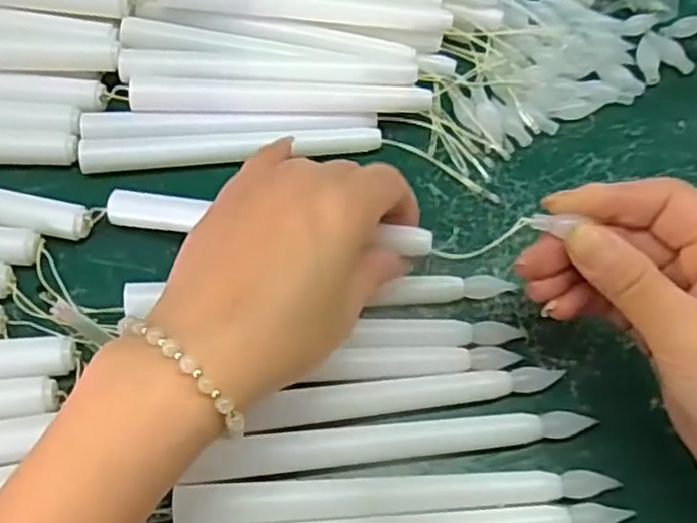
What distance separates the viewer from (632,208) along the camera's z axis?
10.94 inches

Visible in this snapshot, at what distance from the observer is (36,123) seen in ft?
1.145

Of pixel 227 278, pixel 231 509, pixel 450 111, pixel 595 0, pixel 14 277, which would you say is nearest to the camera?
pixel 227 278

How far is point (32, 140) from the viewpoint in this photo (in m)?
0.345

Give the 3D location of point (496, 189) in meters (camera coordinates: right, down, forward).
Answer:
(0.070, -0.035, 0.364)

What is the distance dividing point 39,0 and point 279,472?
26.4 cm

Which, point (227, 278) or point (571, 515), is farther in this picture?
point (571, 515)

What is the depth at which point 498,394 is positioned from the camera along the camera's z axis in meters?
0.309

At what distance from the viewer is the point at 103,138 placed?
35.0 centimetres

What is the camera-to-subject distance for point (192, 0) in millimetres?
368

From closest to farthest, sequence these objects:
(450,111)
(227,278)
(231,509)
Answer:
(227,278) < (231,509) < (450,111)

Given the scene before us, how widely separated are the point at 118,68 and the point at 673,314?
268 mm

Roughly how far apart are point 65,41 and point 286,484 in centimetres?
24.3

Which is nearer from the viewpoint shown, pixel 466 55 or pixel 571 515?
pixel 571 515

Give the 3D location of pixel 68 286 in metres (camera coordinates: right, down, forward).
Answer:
(-0.132, 0.012, 0.325)

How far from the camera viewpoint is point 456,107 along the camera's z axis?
14.91 inches

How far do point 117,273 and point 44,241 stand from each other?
0.037 metres

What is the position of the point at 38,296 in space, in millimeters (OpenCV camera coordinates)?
(-143, 16, 316)

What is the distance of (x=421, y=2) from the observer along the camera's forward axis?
0.380m

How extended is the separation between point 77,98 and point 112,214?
0.072 metres

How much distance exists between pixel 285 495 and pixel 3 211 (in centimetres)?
18.5

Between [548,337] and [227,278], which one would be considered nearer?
[227,278]

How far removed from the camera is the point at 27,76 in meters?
0.357
